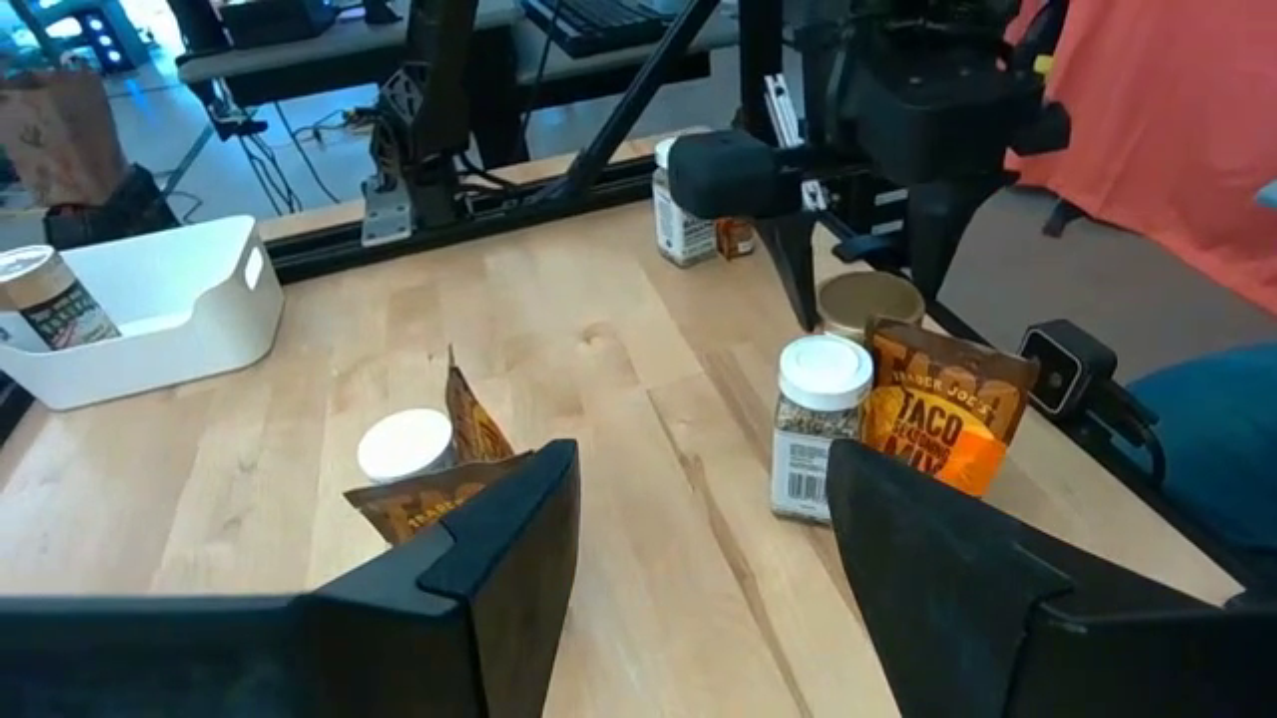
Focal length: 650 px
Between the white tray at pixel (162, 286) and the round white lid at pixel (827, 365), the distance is 60.7 centimetres.
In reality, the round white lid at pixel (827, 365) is 4.2 centimetres wide.
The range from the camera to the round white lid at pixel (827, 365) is 31.3 centimetres.
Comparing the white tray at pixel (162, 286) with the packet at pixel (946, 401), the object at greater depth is the white tray.
